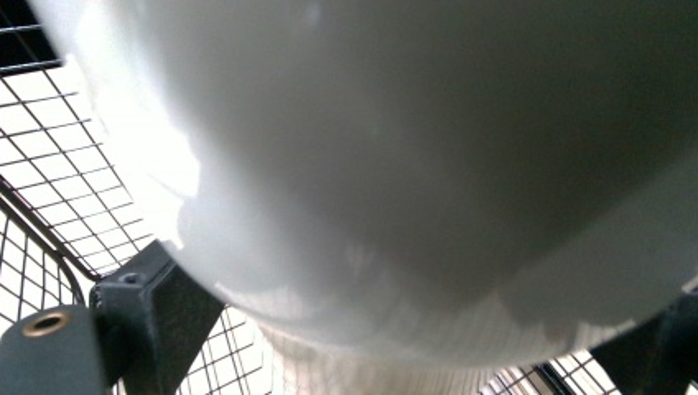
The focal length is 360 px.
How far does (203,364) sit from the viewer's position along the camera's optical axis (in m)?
0.186

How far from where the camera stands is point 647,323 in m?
0.063

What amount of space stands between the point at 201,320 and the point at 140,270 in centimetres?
2.1

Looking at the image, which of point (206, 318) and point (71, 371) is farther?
point (206, 318)

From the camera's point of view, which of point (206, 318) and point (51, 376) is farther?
point (206, 318)

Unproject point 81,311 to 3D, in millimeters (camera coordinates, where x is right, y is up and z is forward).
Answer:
(-47, -20, 62)

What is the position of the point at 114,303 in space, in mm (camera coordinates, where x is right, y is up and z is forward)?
(-41, -19, 63)

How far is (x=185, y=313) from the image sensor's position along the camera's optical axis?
7.4 centimetres

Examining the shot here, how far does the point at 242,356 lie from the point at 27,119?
1.042ft

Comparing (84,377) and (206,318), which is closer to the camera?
(84,377)

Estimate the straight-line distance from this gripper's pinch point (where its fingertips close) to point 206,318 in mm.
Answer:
56

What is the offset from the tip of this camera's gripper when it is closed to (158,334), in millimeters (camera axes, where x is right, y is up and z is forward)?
(-43, -19, -48)

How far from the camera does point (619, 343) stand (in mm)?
69

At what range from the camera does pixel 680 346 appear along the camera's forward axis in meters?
0.062

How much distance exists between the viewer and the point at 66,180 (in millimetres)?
276

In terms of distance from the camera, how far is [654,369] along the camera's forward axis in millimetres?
63

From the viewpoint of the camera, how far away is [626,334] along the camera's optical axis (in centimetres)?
6.7

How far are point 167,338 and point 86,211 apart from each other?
0.243m

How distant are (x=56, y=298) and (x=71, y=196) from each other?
90 mm

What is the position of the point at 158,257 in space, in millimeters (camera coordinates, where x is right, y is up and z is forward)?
(-38, -12, 72)

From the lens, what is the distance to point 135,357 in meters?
0.065
